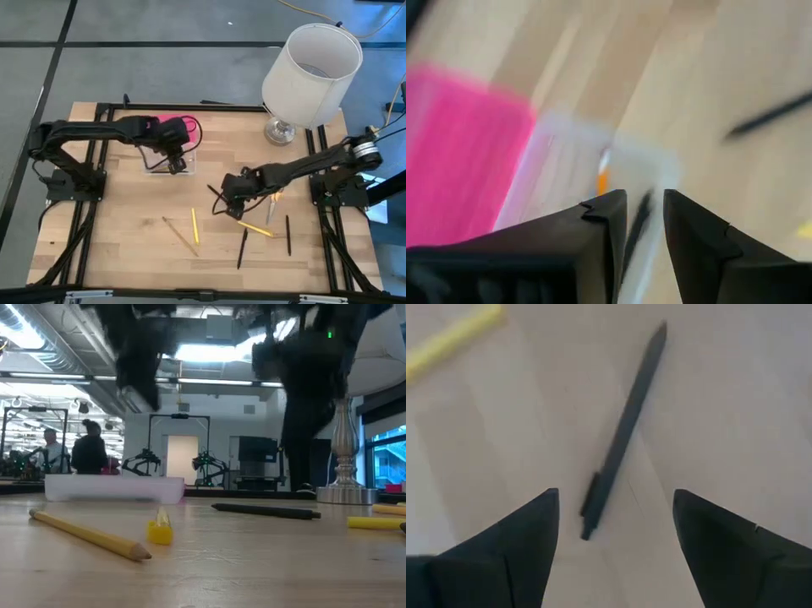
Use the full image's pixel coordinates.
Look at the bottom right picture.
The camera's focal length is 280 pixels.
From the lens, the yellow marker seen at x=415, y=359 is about 0.177 m away.
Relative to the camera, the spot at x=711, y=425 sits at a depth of 0.174 m.
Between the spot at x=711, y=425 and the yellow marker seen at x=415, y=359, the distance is 0.203 m.
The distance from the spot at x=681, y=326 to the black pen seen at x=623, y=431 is 0.075 m.
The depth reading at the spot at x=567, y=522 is 0.176 m.
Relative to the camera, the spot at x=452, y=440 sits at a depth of 0.179 m.
